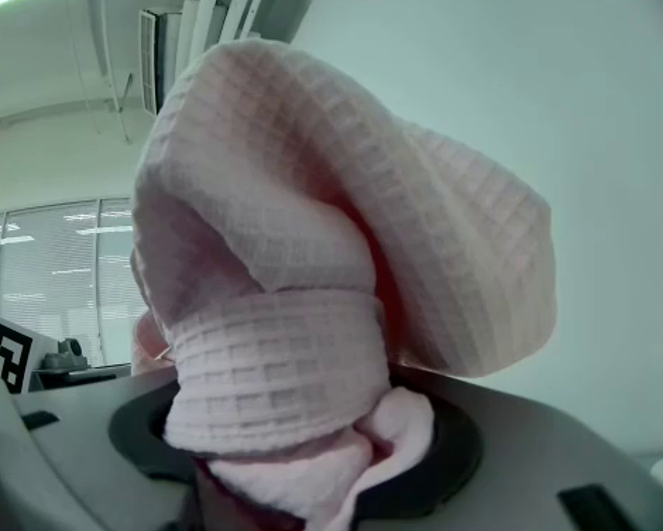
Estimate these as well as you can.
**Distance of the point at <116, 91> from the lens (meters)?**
1.025

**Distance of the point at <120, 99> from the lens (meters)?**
1.119

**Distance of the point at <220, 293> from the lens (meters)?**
0.064

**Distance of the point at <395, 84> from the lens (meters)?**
0.510

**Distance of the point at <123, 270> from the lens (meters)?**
1.391

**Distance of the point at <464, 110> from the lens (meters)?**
0.398

